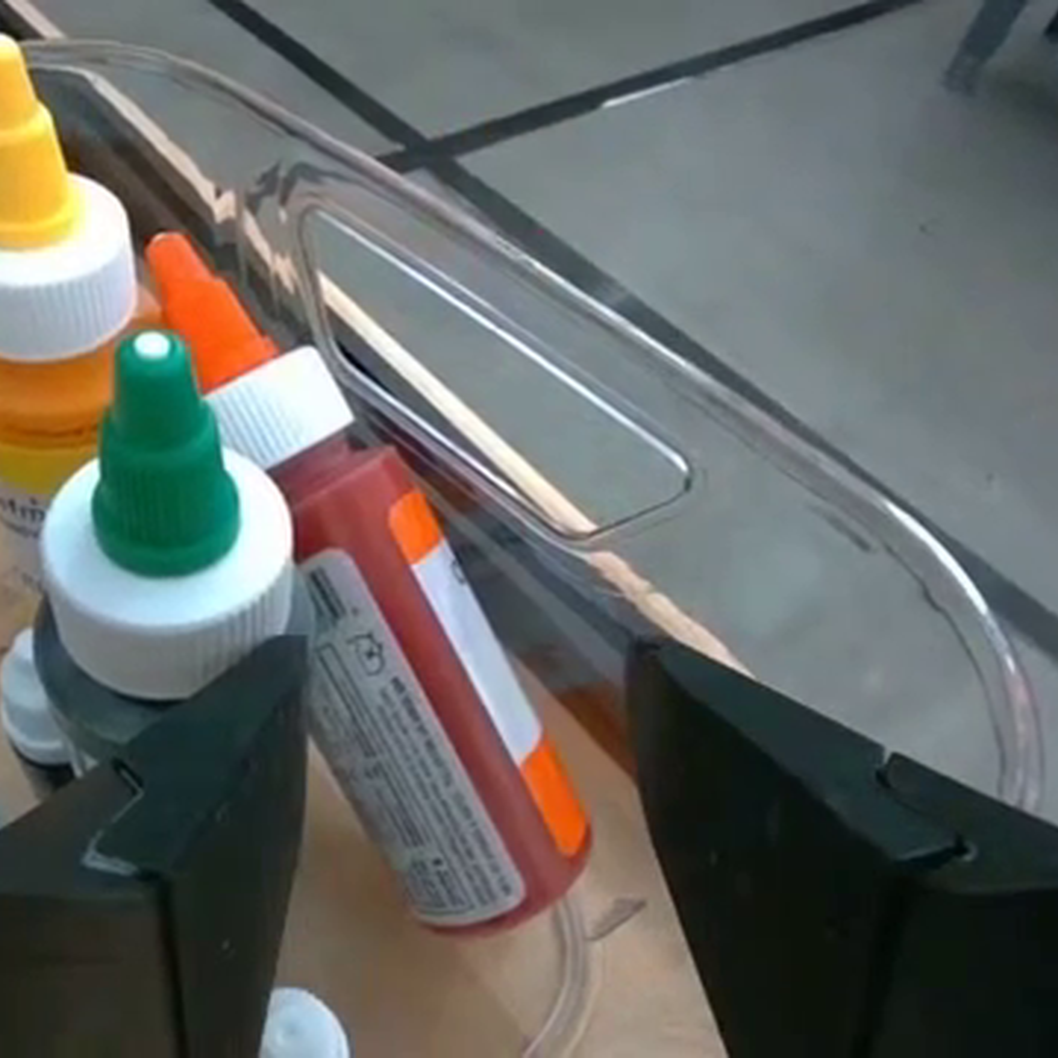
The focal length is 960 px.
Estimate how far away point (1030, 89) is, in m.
2.418
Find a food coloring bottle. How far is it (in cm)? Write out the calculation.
Position in the image: (451, 777)
Edge pixels: (236, 363), (525, 918)
Span in the image = √((525 − 236)² + (918 − 363)²) = 626 px
True span ≈ 8.9 cm
Distance from the camera = focal length × true span / span in the image = 960 × 8.9 / 626 = 13.6 cm
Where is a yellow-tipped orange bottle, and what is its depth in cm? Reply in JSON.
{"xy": [33, 248], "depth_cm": 12.8}
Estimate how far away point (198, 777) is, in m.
0.072
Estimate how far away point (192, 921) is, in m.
0.064
